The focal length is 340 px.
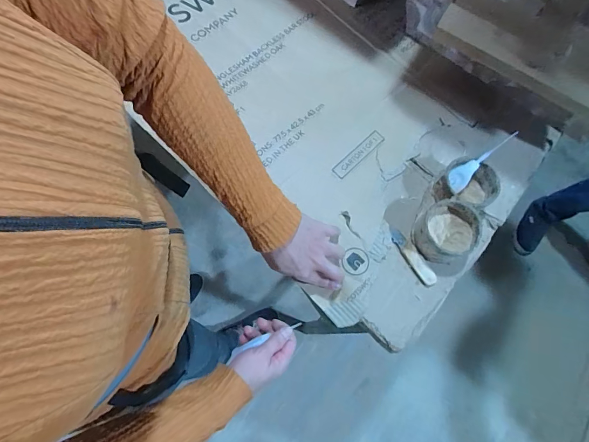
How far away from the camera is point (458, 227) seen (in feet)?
1.689

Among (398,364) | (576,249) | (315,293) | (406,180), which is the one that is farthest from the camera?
(576,249)

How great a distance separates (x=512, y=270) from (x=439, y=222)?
3.788 feet

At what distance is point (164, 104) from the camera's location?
0.975 ft

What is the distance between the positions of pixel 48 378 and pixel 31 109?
0.136 meters

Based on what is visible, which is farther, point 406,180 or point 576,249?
point 576,249

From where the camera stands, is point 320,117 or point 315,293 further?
point 320,117

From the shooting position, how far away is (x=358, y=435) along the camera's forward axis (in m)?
1.182

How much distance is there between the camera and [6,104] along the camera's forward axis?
0.152 metres

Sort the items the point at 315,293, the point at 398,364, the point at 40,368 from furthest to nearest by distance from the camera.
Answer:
the point at 398,364
the point at 315,293
the point at 40,368

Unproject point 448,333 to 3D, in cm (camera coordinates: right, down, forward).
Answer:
(59.4, 43.6, 132.4)

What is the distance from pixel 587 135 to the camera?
618mm

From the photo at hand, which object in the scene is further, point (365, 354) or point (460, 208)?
point (365, 354)

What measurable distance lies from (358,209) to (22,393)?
1.429 ft

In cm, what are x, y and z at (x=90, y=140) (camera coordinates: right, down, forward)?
(-11.4, -4.5, 19.2)

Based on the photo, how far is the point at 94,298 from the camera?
20.1 centimetres

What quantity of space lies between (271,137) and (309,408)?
105.3 cm

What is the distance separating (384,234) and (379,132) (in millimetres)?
176

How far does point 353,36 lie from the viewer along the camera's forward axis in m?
0.642

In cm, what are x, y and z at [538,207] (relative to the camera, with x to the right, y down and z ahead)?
(101.1, -5.5, 142.5)

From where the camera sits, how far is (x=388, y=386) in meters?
1.254

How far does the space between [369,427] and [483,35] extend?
121.0cm

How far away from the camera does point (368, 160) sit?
55.5 cm
